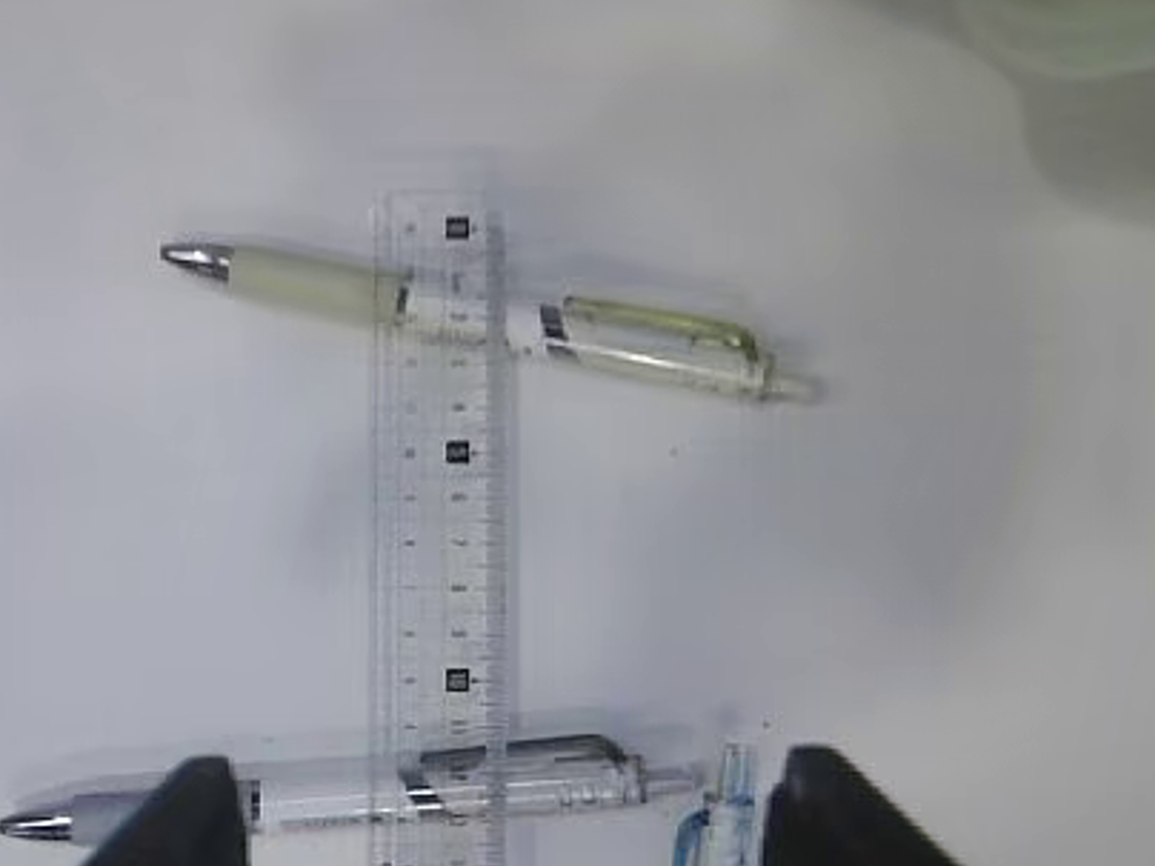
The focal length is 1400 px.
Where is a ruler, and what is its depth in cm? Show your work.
Position in the image: (441, 352)
Edge pixels: (374, 566), (506, 567)
Apparent span = √((506 - 374)² + (567 - 566)²) = 132 px
True span ≈ 3.0 cm
Depth = focal length · true span / apparent span = 1400 · 3.0 / 132 = 31.8 cm
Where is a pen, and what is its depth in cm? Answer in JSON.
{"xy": [601, 335], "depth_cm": 31.4}
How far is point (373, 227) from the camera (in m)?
0.322
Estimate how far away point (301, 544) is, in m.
0.316
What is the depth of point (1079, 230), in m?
0.328
